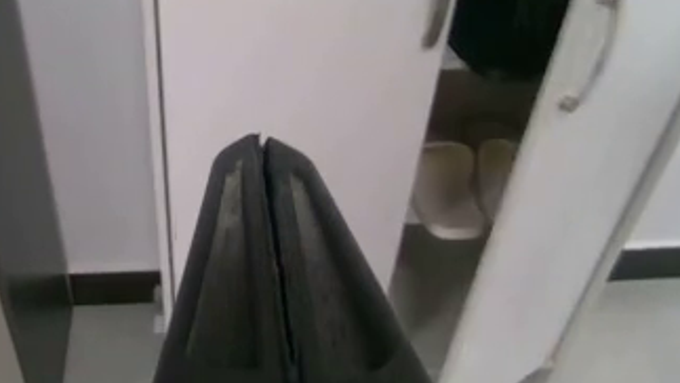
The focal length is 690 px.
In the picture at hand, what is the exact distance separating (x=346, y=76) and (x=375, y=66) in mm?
24

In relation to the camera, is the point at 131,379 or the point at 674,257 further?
the point at 674,257

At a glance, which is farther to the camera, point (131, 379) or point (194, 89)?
point (131, 379)

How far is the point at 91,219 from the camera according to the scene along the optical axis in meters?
0.952

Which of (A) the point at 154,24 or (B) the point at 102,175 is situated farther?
(B) the point at 102,175

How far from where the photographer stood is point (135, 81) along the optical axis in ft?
2.695

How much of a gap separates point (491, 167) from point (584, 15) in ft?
1.126

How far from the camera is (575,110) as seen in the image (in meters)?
0.581

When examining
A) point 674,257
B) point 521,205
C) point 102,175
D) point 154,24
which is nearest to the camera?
point 154,24

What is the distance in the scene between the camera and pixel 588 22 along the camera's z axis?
52.6cm

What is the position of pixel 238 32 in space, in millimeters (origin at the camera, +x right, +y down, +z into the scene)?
(-78, -121, 525)

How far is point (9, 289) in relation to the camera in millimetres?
670

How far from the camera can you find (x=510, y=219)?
62.7 cm

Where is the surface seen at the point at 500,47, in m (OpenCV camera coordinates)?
(0.139, -0.130, 0.668)

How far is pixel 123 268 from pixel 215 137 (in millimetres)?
522

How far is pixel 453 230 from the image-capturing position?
0.766 meters

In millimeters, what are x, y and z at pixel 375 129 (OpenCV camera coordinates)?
(27, -54, 618)

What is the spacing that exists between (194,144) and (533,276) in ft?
1.169

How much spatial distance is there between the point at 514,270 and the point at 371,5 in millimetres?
292

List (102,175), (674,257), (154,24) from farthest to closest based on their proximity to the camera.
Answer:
(674,257) → (102,175) → (154,24)

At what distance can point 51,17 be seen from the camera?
0.751m

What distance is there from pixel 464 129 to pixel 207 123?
1.427ft

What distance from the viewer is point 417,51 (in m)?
0.575
